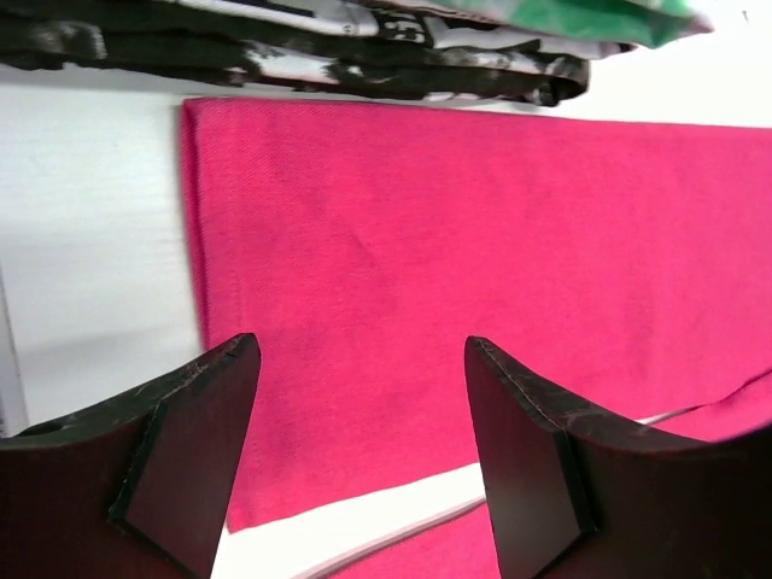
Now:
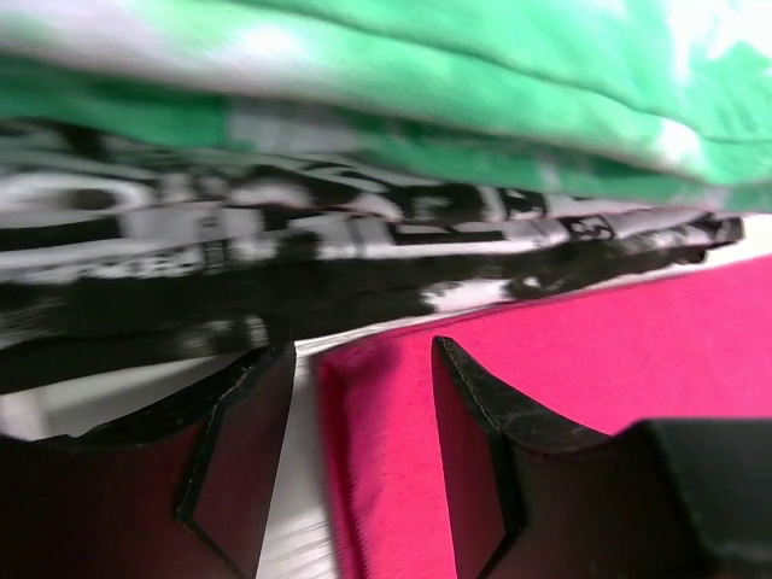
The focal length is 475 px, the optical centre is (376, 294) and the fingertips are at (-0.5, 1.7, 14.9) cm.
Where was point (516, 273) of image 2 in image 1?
[332, 53]
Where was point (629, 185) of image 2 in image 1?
out of view
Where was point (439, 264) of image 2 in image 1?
[250, 24]
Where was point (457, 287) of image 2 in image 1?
[278, 55]
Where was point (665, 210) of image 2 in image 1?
[491, 29]
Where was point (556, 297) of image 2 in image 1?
[401, 102]
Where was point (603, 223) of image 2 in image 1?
[421, 28]
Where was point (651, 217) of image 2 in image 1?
[475, 34]
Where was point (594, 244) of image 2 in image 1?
[411, 46]
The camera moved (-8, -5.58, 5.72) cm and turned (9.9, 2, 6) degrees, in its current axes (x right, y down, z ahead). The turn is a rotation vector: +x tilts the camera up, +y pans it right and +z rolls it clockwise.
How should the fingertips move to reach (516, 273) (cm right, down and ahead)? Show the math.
Match in image 1: (332, 53)
Lens distortion: small
Corrected for the turn = (332, 53) rotated by (-9.9, -2, -6) degrees = (299, 154)
Parallax in x = 299 − 516 = -217 px
Pixels from centre = 299 − 376 = -77 px
Depth = (focal length × move right − pixels from centre × move ahead) / parallax = (475 × (-8) − (-77) × 5.72) / (-217) = (-3800 − (-440.44)) / (-217) = -3359.56 / (-217) = 15.5 cm
Right of the camera = (x − centre x) × depth / focal length = (516 − 376) × 15.5 / 475 = 4.6 cm
Down from the camera = (y − centre y) × depth / focal length = (273 − 294) × 15.5 / 475 = -0.7 cm
From the fingertips = (right, down, depth) − fingertips = (4.6, -0.7, 15.5) − (-0.5, 1.7, 14.9) = (5.1, -2.4, 0.6) cm
Would the fingertips close on that exact spot? no
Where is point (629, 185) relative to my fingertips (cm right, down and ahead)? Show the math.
Match in image 1: out of view, so can't triangulate
Depth ≈ 13.3 cm
Right of the camera = (x − centre x) × depth / focal length = (629 − 376) × 13.3 / 475 = 7.1 cm
Down from the camera = (y − centre y) × depth / focal length = (185 − 294) × 13.3 / 475 = -3.1 cm
From the fingertips = (right, down, depth) − fingertips = (7.1, -3.1, 13.3) − (-0.5, 1.7, 14.9) = (7.6, -4.8, -1.6) cm
Would the fingertips close on that exact spot? no
